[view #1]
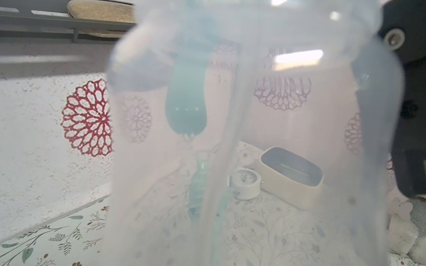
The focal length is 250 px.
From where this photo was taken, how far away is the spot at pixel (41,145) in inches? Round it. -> ~21 inches
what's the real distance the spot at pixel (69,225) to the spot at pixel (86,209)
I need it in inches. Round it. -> ~2 inches
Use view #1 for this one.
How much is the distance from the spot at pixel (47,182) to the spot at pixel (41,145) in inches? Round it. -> ~3 inches
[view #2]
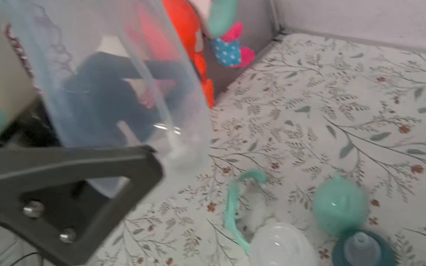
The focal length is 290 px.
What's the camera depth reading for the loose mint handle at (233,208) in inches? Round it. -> ~16 inches
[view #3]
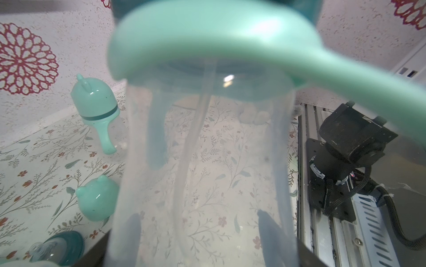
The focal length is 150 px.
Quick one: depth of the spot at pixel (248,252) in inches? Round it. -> ~9 inches
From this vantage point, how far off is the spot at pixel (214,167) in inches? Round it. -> ~13 inches
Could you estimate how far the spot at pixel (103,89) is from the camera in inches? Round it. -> ~10 inches
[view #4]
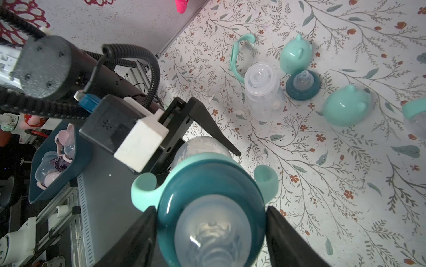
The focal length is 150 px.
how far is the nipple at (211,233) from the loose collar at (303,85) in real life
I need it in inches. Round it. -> ~14 inches
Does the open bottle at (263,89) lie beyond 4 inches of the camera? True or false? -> true
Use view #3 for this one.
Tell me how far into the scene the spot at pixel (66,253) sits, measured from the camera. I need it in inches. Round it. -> ~9 inches
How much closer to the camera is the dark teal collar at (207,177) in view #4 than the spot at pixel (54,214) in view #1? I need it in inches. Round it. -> 19 inches
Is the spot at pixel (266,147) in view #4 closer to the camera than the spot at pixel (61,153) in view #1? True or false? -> true
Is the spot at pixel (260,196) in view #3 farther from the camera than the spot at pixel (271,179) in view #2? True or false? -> false
